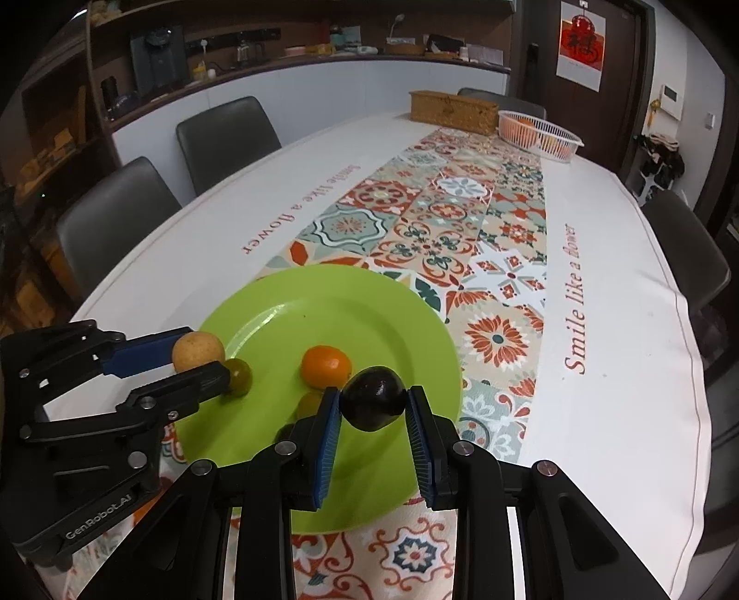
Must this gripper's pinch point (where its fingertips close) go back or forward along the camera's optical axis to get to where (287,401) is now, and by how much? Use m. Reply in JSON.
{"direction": "forward", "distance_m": 0.068}

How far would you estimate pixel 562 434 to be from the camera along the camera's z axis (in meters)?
0.174

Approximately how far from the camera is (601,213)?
397 millimetres

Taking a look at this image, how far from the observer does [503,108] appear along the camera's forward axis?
2.474 feet

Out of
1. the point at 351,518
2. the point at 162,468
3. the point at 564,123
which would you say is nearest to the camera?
the point at 351,518

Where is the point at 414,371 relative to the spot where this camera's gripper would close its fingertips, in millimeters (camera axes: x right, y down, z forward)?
(28, 2, 72)

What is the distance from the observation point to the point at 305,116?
3.717 feet

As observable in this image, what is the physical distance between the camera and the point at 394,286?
0.798ft

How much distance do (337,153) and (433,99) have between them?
395 millimetres

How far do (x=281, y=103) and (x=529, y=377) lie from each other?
4.572 ft

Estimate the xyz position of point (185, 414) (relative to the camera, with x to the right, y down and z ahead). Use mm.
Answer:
(-81, 42, 98)

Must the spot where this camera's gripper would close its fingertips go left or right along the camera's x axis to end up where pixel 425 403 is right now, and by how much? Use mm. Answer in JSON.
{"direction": "right", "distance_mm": 19}

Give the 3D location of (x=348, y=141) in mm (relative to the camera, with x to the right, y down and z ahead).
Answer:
(-59, -414, 577)

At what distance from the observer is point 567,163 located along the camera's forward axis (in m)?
0.571

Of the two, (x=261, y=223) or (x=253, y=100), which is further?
(x=253, y=100)

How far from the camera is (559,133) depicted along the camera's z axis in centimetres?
61.1

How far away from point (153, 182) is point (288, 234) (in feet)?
2.108

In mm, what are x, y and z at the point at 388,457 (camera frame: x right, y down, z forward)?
(9, 87, 163)

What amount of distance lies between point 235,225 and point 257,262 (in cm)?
11.3

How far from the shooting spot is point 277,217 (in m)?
0.365

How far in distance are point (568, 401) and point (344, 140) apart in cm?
67.8

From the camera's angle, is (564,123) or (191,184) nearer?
(191,184)

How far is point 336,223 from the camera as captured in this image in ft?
1.134

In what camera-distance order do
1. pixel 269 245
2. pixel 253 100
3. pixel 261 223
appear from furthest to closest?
1. pixel 253 100
2. pixel 261 223
3. pixel 269 245

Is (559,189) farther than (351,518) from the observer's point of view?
Yes

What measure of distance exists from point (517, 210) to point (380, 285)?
0.278 meters

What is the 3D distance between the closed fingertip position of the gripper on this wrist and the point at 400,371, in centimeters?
8.1
